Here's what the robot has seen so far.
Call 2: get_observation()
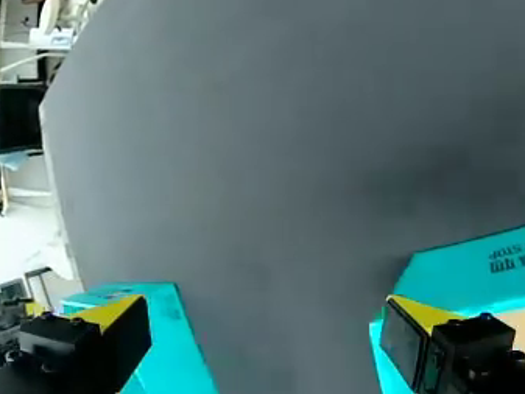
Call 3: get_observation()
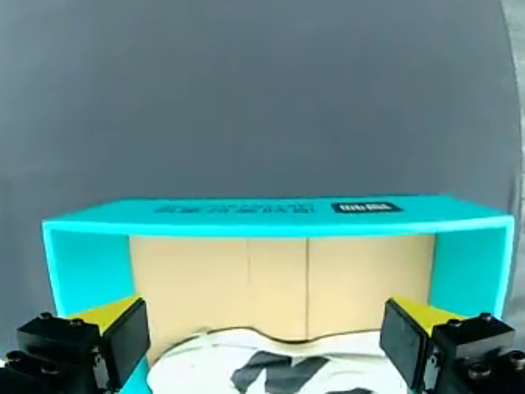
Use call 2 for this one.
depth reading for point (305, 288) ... 40.4 centimetres
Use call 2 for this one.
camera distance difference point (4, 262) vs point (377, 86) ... 193.4 centimetres
